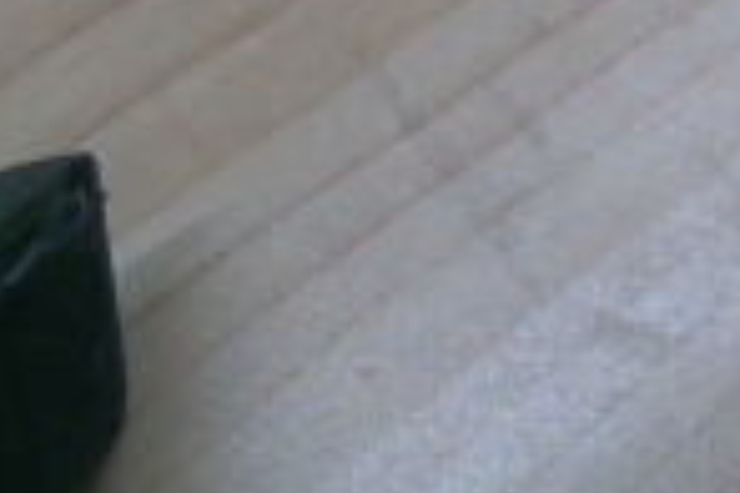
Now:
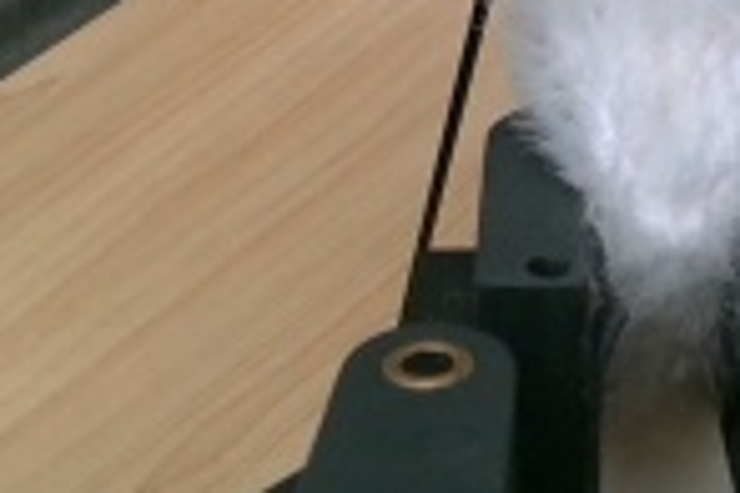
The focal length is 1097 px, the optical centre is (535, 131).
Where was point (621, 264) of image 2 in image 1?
moved
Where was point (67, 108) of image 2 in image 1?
out of view
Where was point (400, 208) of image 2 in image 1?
out of view
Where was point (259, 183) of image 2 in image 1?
out of view
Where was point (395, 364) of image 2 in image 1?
on the gripper
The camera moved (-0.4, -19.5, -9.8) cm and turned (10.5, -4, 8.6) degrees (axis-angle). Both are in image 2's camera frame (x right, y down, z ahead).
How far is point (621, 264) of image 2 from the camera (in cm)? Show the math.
Same point in image 1: it moved, so can't triangulate
Depth by eye: about 8.3 cm
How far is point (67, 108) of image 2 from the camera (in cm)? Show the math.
Same point in image 1: out of view, so can't triangulate
Depth by eye: about 40.2 cm
